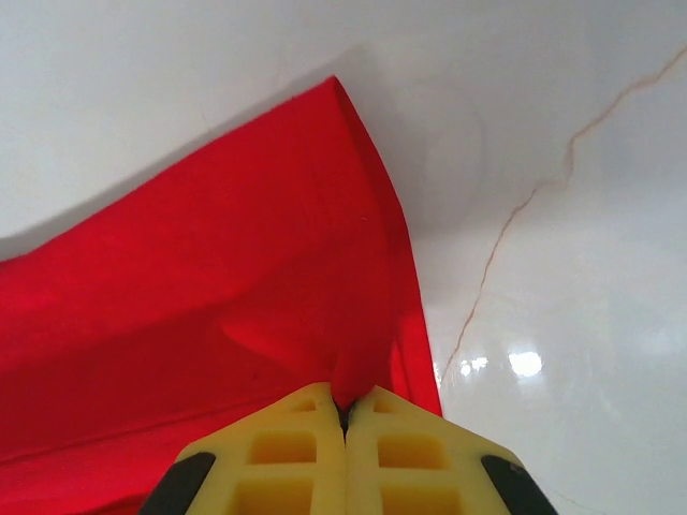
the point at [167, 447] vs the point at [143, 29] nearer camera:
The point at [143, 29]
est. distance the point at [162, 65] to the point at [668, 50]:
0.144 m
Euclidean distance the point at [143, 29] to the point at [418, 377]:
0.138 m
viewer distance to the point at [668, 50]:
0.115 m
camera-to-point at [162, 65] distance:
0.126 m
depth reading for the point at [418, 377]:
0.141 m
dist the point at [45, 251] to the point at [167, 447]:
0.081 m
